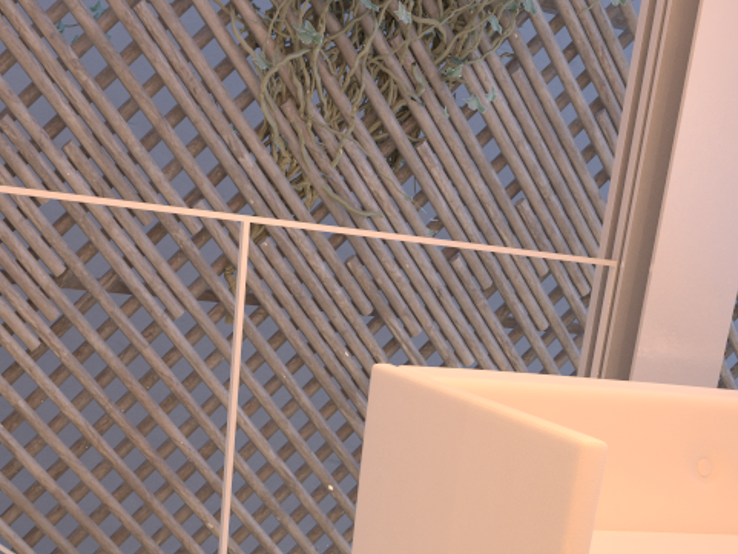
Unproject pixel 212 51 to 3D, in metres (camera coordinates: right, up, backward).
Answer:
(-0.52, 0.68, -4.74)

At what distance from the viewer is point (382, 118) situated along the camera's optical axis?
3472mm

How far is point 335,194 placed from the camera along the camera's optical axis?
3402 mm

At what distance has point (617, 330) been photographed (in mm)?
2001

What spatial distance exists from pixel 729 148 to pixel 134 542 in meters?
3.28

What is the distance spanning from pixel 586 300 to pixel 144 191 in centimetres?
134

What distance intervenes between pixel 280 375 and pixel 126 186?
0.58 meters

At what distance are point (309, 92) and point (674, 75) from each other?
148 centimetres

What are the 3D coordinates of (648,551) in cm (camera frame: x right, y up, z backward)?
(29, -27, -130)

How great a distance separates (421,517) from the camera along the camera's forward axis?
1.33m

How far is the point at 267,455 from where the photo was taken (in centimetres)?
338

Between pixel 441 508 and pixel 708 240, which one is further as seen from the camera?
pixel 708 240

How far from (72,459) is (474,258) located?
47.2 inches

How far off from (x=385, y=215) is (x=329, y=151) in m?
0.22

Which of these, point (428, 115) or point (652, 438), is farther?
point (428, 115)

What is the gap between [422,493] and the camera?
133 cm

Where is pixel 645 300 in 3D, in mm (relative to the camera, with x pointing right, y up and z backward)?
(395, -35, -1928)

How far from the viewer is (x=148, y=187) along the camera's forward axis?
321 centimetres

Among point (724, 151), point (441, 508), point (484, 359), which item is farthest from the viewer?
point (484, 359)

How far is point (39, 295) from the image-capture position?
310 centimetres

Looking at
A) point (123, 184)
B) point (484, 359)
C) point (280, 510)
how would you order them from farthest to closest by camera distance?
point (484, 359) > point (280, 510) > point (123, 184)

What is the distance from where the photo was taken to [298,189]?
3.41 m

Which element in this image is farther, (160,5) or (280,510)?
(280,510)
